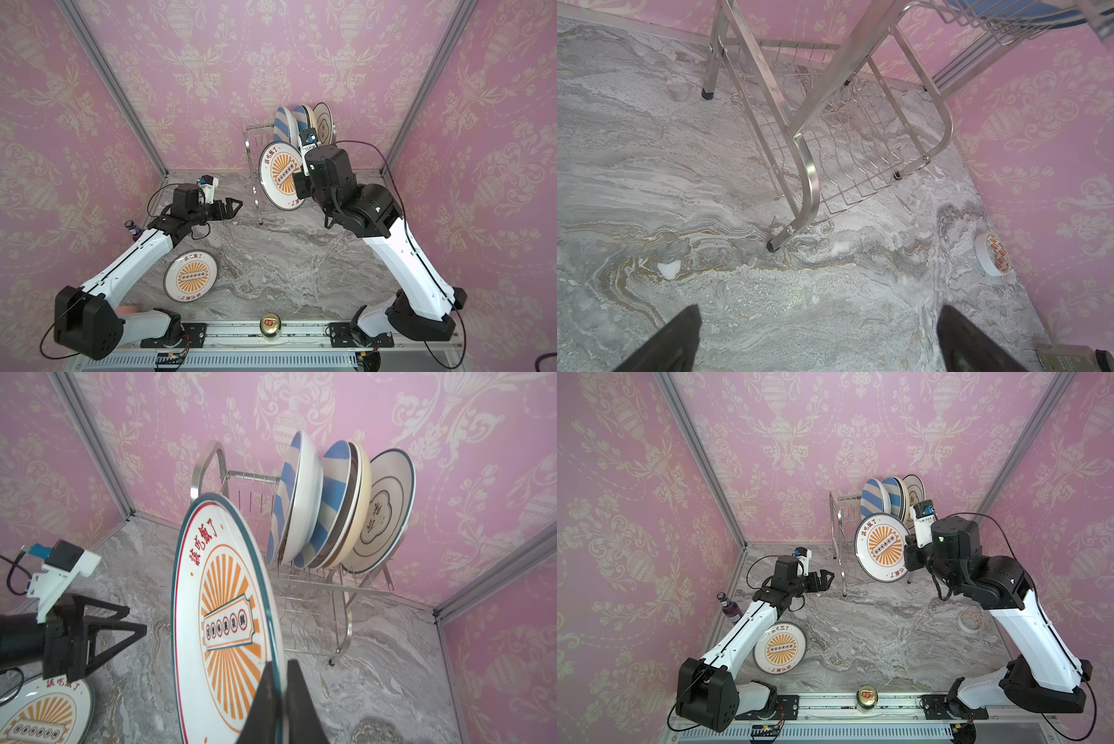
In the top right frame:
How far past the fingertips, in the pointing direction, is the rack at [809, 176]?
Approximately 5.2 inches.
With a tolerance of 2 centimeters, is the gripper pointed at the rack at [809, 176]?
Yes.
